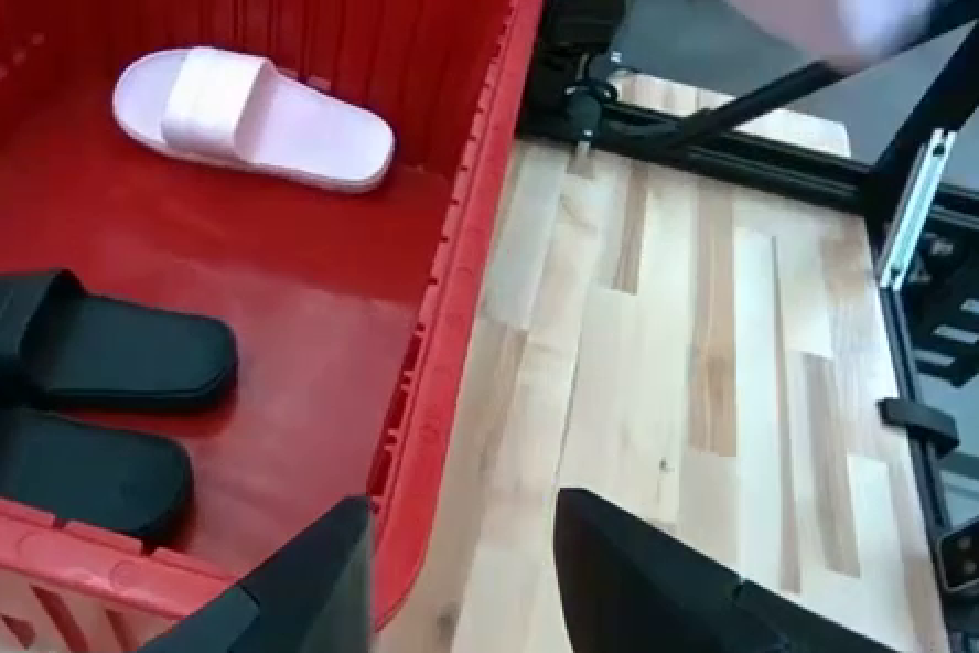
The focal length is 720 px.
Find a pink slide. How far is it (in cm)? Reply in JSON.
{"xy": [208, 104], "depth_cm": 60.7}
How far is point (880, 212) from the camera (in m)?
0.746
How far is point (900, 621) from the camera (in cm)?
47.7
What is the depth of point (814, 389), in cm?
60.1
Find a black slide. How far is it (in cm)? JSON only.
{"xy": [100, 351], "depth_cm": 48.5}
